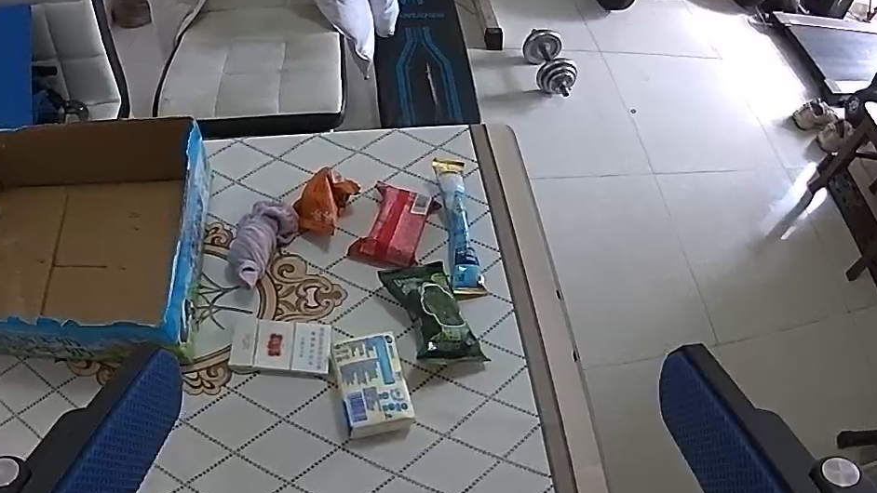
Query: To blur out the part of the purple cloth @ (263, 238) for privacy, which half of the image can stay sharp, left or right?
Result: Right.
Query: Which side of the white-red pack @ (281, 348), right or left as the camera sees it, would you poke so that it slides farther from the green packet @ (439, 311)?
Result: Right.
